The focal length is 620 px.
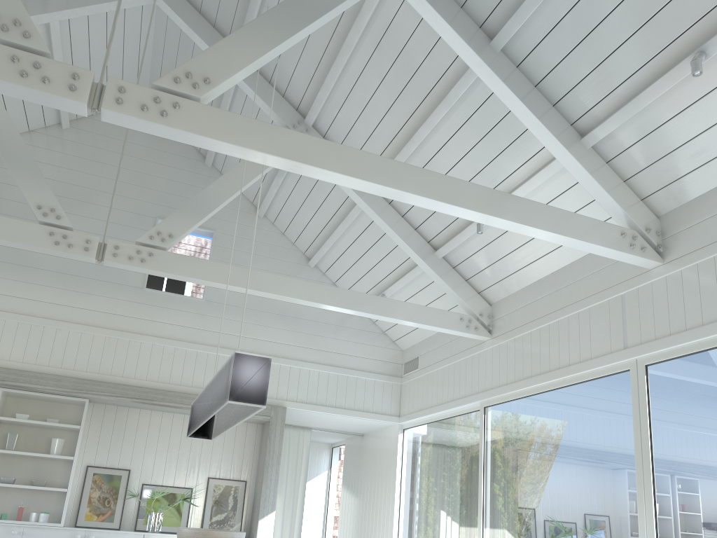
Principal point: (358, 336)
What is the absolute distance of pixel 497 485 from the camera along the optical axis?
620 cm

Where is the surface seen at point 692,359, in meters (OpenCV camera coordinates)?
(2.32, 0.16, 4.30)

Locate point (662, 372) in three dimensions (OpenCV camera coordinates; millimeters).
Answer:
(2224, 260, 4523)

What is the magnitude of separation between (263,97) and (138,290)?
115 inches

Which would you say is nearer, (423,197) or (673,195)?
(423,197)

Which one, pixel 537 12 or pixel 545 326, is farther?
pixel 545 326

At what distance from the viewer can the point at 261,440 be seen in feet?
26.7

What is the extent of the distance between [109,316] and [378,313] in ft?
11.4

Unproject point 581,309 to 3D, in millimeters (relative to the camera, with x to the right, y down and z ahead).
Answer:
(1958, -235, 5418)

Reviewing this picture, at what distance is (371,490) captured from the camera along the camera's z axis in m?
9.12

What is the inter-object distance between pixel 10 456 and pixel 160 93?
5.50 meters

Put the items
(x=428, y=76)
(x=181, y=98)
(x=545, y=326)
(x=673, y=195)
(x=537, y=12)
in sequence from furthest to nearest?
(x=545, y=326) > (x=428, y=76) > (x=673, y=195) > (x=537, y=12) > (x=181, y=98)

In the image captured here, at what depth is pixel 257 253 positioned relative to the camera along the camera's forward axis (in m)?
8.44

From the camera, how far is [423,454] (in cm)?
790

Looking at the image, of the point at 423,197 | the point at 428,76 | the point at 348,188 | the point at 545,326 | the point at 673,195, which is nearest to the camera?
the point at 423,197

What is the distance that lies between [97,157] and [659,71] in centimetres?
664

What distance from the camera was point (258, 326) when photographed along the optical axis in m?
8.19

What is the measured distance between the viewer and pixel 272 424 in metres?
7.86

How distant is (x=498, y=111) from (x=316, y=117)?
2192mm

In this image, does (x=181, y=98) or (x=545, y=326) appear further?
(x=545, y=326)

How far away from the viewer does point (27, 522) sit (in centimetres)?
674

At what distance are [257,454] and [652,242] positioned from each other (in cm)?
545

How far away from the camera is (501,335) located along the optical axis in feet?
21.4
